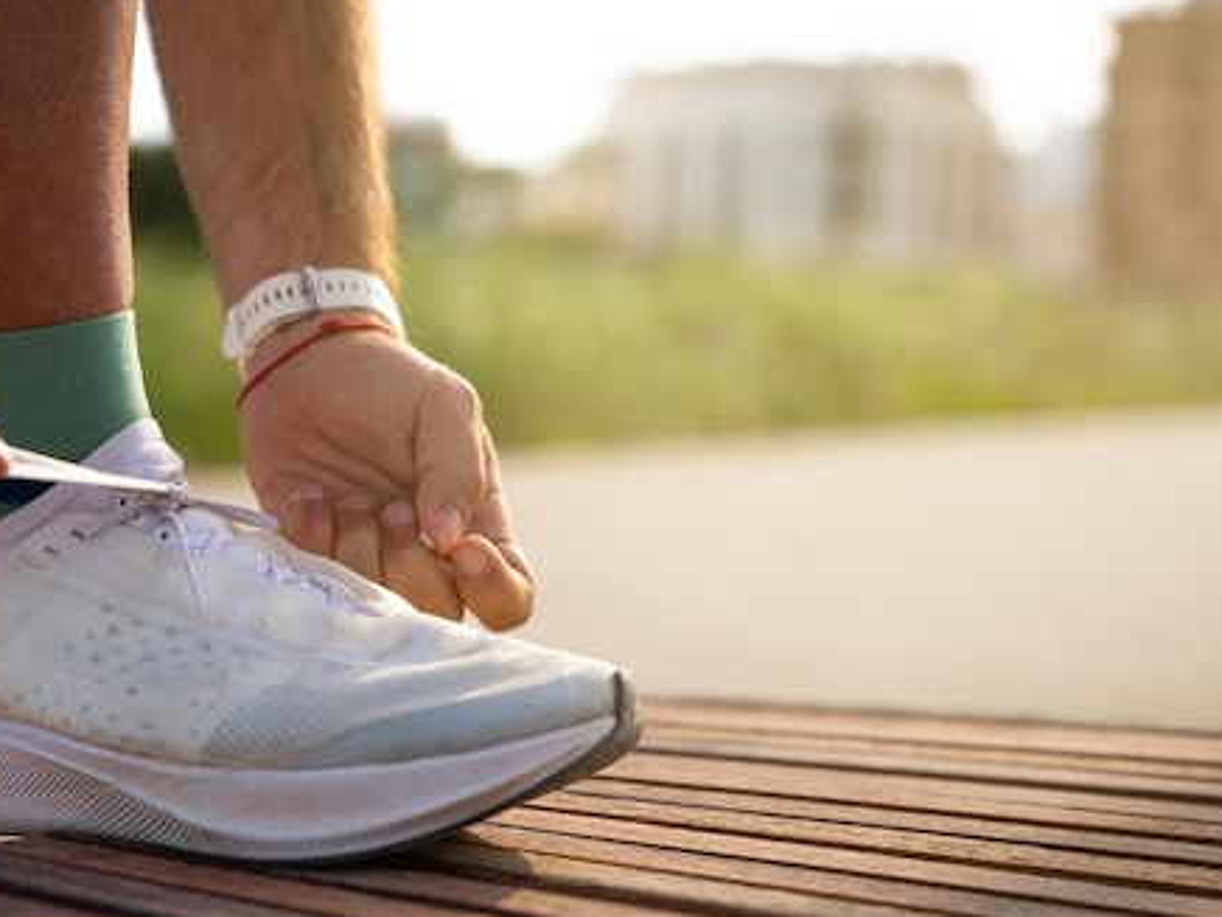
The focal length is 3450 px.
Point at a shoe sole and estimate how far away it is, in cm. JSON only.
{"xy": [180, 795], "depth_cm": 120.8}
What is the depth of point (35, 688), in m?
1.226
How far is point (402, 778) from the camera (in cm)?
117.4
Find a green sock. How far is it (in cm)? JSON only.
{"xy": [40, 408], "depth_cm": 124.0}
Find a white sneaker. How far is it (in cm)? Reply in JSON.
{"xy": [186, 691], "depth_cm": 120.3}
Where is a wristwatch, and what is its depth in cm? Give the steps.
Position in the image: (304, 304)
Opposite edges: (225, 321), (388, 287)
Size in the image = √((388 − 225)² + (321 − 287)²) = 167 px
Actual size ≈ 6.9 cm
Distance from the camera = focal length × actual size / size in the image = 3450 × 6.9 / 167 = 142.5 cm
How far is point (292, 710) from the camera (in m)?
1.185
